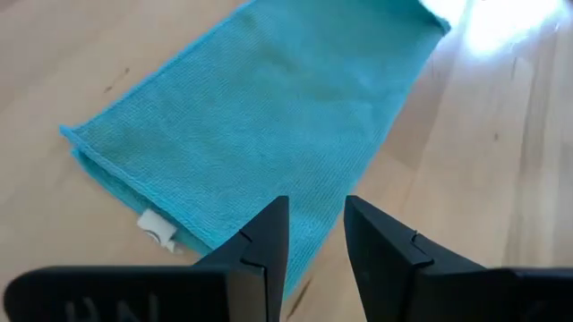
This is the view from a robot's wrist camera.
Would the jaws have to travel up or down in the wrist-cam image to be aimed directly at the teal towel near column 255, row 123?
Up, toward the teal towel.
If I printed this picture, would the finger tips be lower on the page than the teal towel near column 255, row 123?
Yes.
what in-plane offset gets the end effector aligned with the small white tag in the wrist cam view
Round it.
I'd say 0.08m to the left and 0.03m down.
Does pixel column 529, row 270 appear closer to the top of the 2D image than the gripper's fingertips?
No.
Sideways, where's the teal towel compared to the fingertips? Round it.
Roughly 0.03m to the left for the teal towel.
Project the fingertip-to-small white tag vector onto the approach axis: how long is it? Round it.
Around 0.04m to go.
